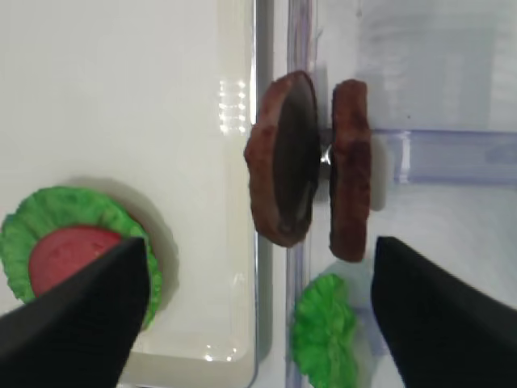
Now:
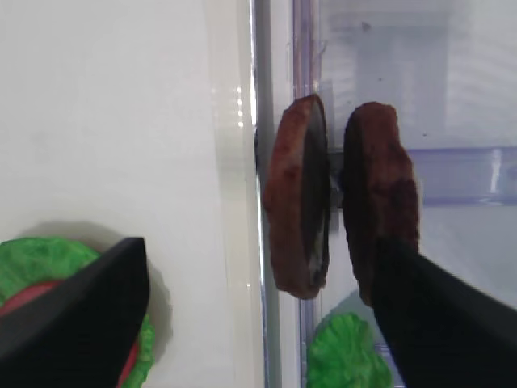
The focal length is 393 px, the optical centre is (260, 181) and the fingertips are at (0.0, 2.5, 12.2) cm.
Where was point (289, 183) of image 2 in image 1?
[265, 140]
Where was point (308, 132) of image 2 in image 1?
[288, 100]
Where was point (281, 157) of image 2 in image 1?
[262, 118]
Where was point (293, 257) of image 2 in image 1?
[267, 202]
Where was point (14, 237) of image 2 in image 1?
[50, 185]
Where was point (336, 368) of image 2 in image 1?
[320, 326]
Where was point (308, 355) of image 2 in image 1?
[296, 311]
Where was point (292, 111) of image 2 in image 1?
[278, 82]
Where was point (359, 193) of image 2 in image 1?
[332, 158]
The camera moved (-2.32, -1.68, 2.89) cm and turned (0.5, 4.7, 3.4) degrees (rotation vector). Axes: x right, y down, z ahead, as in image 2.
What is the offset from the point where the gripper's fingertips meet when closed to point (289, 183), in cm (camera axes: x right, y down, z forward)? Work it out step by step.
Same point in image 1: (265, 140)
Lens distortion: small
With the camera's turn undone = (265, 140) rotated by (-0.5, -4.7, -3.4) degrees = (230, 144)
Disparity in x = 230 - 289 = -59 px
Pixels from centre = 230 - 260 = -30 px
Depth = (focal length * move right - pixels from centre * move ahead) / disparity = (393 * (-2.32) - (-30) * 2.89) / (-59) = (-911.76 - (-86.7)) / (-59) = -825.06 / (-59) = 14.0 cm
Right of the camera = (x - centre x) * depth / focal length = (289 - 260) * 14.0 / 393 = 1.0 cm
Down from the camera = (y - centre y) * depth / focal length = (183 - 181) * 14.0 / 393 = 0.1 cm
From the fingertips = (right, down, depth) - fingertips = (1.0, 0.1, 14.0) - (0.0, 2.5, 12.2) = (1.0, -2.4, 1.8) cm
Would the fingertips close on that exact spot? no
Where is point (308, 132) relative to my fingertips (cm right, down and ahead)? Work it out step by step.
Same point in image 1: (288, 100)
Lens distortion: small
With the camera's turn undone = (288, 100) rotated by (-0.5, -4.7, -3.4) degrees = (251, 103)
Disparity in x = 251 - 308 = -57 px
Pixels from centre = 251 - 260 = -9 px
Depth = (focal length * move right - pixels from centre * move ahead) / disparity = (393 * (-2.32) - (-9) * 2.89) / (-57) = (-911.76 - (-26.01)) / (-57) = -885.75 / (-57) = 15.5 cm
Right of the camera = (x - centre x) * depth / focal length = (308 - 260) * 15.5 / 393 = 1.9 cm
Down from the camera = (y - centre y) * depth / focal length = (132 - 181) * 15.5 / 393 = -1.9 cm
From the fingertips = (right, down, depth) - fingertips = (1.9, -1.9, 15.5) - (0.0, 2.5, 12.2) = (1.9, -4.4, 3.3) cm
Would the fingertips close on that exact spot? no
